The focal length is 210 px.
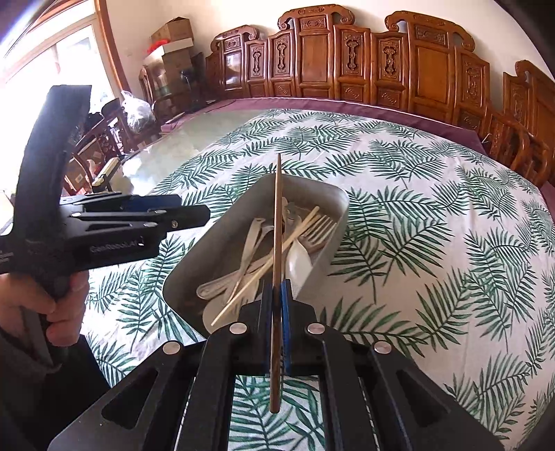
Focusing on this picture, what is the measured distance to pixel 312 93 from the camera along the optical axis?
43.82 inches

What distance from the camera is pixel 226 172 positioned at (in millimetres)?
402

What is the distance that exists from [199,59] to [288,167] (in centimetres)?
192.4

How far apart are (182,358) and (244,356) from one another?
0.92 inches

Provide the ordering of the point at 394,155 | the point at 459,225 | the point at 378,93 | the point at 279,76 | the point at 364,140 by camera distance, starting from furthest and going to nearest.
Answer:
the point at 279,76 → the point at 378,93 → the point at 364,140 → the point at 394,155 → the point at 459,225

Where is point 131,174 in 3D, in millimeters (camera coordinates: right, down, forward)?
(-451, -187, 538)

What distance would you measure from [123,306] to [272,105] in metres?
1.210

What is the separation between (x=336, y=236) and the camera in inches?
8.41

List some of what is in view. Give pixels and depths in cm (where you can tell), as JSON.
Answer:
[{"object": "metal tray", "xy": [194, 264], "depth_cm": 21.6}, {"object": "dark chopstick", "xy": [276, 222]}]

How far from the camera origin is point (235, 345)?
0.235 feet

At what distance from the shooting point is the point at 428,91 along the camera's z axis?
70.3cm

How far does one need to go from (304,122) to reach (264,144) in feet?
0.538

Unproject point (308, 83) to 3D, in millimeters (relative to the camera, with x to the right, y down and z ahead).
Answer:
(203, -940, 1085)

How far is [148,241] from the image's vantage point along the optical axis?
0.099 m

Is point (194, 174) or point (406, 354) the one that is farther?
point (194, 174)

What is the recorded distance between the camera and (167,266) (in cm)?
26.9

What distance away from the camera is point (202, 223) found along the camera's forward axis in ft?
0.543
